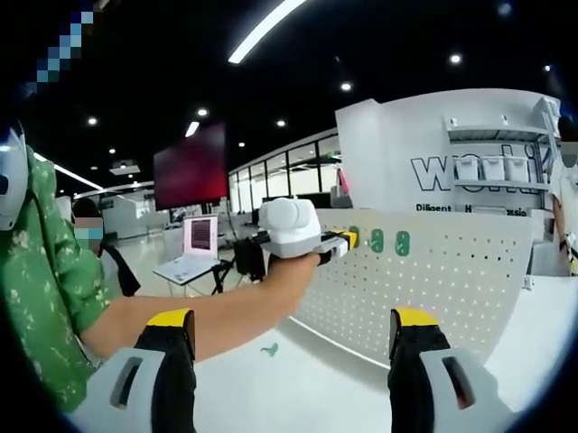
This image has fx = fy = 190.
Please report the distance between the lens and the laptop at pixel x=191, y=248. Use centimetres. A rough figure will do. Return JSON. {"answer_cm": 99}
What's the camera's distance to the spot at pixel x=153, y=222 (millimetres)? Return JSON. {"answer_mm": 4925}
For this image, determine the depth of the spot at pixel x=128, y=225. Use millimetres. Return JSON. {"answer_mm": 4498}
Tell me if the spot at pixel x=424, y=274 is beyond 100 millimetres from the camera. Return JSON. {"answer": true}
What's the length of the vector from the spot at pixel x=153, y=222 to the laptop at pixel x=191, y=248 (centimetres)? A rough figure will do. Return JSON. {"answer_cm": 548}
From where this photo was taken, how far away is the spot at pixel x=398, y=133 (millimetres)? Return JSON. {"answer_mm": 2206}
